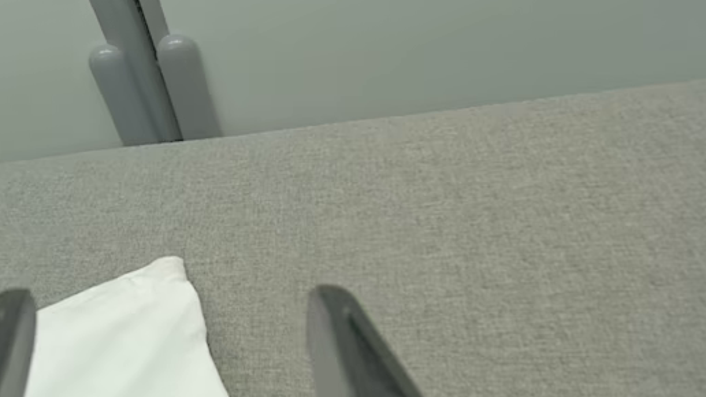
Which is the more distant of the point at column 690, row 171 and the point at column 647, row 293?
That would be the point at column 690, row 171.

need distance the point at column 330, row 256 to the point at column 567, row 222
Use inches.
It's about 3.5 inches.

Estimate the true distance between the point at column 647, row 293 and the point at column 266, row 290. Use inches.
5.2 inches

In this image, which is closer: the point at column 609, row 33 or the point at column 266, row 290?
That's the point at column 266, row 290.

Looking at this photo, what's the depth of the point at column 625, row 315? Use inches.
It's about 10.0 inches away.

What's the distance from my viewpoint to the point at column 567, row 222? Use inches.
It's about 11.3 inches away.

